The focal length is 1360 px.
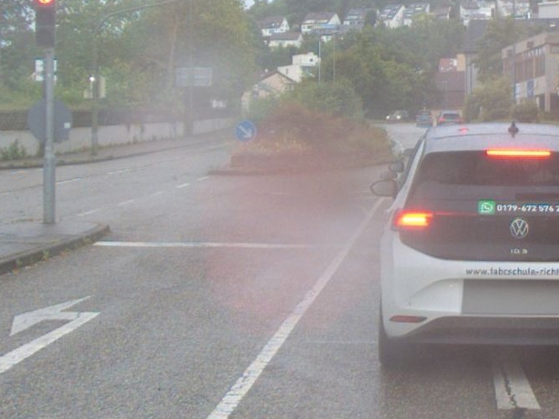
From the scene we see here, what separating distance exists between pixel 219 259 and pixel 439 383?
26.2 feet

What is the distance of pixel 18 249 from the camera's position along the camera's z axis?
15789 mm

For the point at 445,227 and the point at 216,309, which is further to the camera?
the point at 216,309

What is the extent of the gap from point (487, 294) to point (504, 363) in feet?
1.40

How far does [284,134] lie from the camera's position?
4006 centimetres

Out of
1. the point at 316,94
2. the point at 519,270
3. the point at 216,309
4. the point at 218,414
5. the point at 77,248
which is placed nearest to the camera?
the point at 218,414

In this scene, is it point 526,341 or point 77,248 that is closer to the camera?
point 526,341

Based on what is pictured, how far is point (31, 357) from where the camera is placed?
946 cm

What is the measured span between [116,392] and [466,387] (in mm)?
2056

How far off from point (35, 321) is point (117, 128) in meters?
55.5

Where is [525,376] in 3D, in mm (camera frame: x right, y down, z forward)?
(1509, 984, 8297)

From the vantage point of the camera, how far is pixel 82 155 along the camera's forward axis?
57.6 m

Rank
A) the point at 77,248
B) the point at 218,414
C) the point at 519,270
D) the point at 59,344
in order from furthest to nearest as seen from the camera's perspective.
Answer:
1. the point at 77,248
2. the point at 59,344
3. the point at 519,270
4. the point at 218,414

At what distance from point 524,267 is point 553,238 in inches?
9.9

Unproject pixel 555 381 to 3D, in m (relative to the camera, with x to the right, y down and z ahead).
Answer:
(1.68, 1.01, 8.22)

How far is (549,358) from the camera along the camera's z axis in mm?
8528

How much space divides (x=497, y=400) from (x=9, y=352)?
344 centimetres

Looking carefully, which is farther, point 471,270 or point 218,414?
point 471,270

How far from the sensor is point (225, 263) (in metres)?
15.3

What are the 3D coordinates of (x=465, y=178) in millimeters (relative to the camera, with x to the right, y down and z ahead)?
(1136, -176, 8255)

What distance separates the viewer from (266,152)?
127 feet

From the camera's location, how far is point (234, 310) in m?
11.8

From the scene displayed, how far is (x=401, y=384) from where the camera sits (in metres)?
8.33
